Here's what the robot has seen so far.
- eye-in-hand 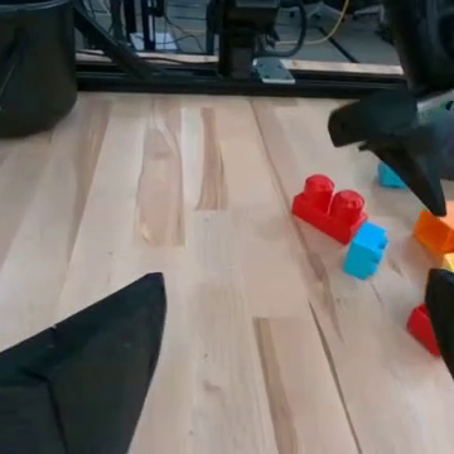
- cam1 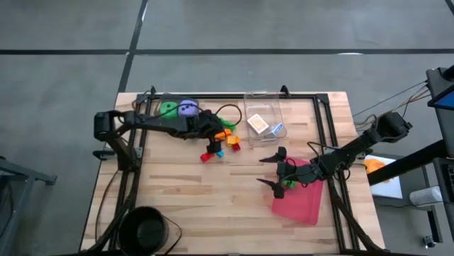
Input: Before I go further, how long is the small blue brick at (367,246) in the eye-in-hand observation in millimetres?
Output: ~45 mm
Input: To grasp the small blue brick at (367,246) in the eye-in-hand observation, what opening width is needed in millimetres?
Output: ~28 mm
